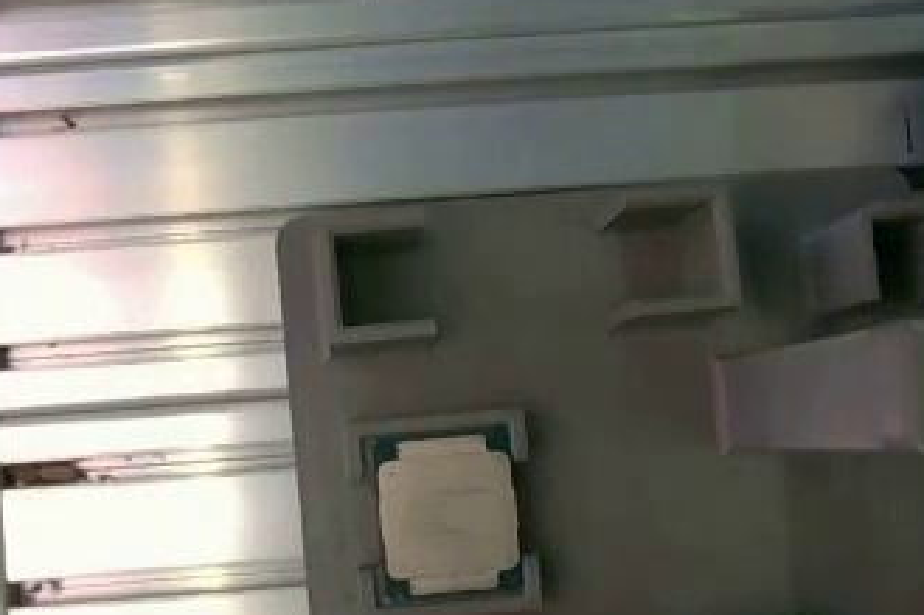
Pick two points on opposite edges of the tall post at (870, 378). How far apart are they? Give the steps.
Physical size ≈ 2.8 cm
Opposite edges: (866, 326), (876, 449)
Size in the image = sqrt((876 - 866)^2 + (449 - 326)^2) = 123 px
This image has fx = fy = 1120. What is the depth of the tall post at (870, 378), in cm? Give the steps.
Depth = focal length * physical size / size in the image = 1120 * 2.8 / 123 = 25.5 cm
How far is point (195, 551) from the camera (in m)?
0.372
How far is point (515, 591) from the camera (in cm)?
35.6
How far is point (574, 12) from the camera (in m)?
0.384
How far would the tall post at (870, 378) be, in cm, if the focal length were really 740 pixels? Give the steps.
Depth = focal length * physical size / size in the image = 740 * 2.8 / 123 = 16.8 cm
